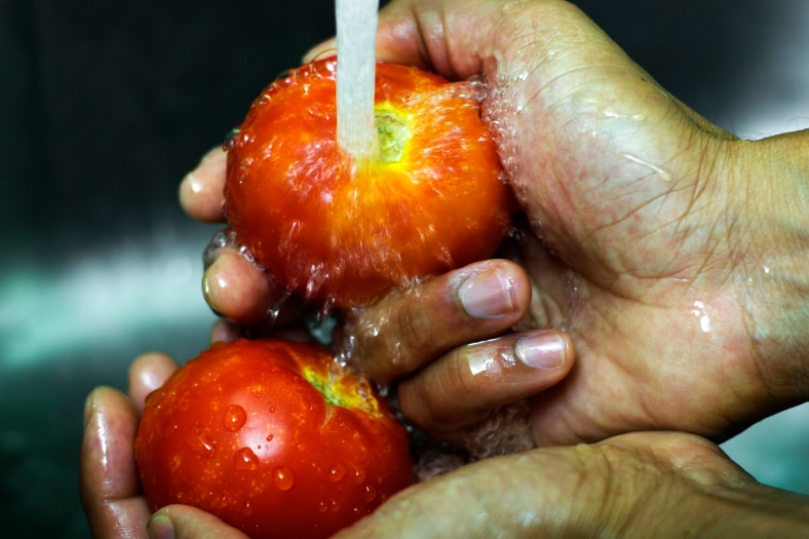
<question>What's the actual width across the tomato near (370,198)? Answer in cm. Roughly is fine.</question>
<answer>7cm</answer>
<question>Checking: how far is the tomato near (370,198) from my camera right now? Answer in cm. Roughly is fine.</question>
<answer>35cm</answer>
